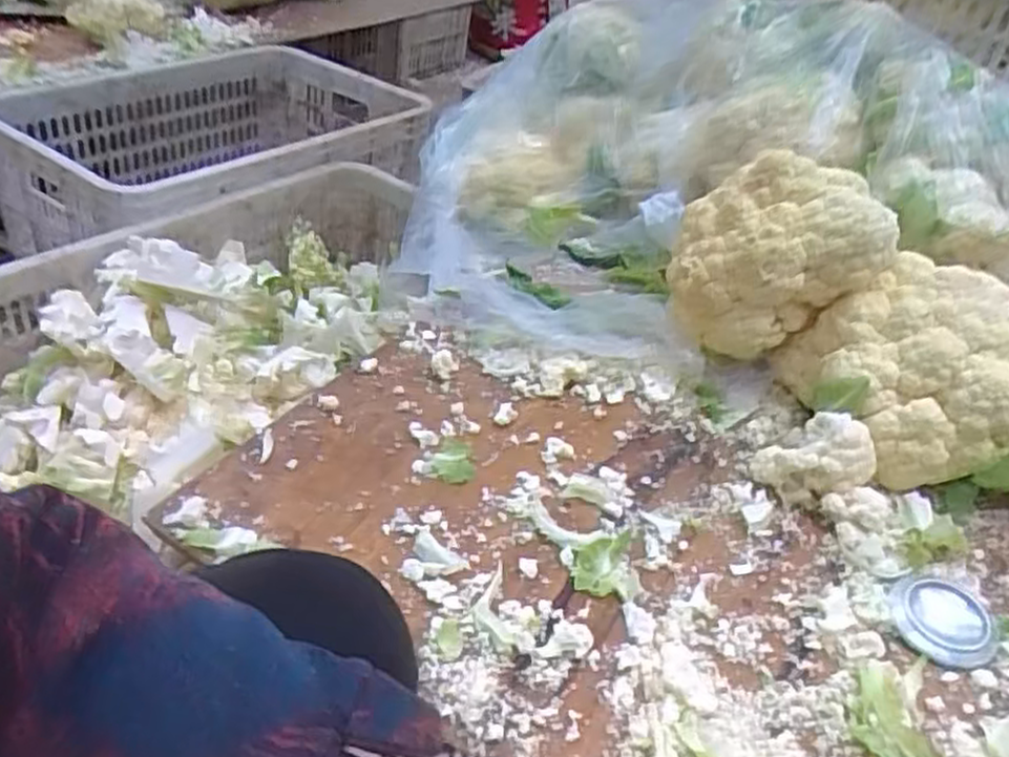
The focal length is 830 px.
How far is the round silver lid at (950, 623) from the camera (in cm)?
51.5
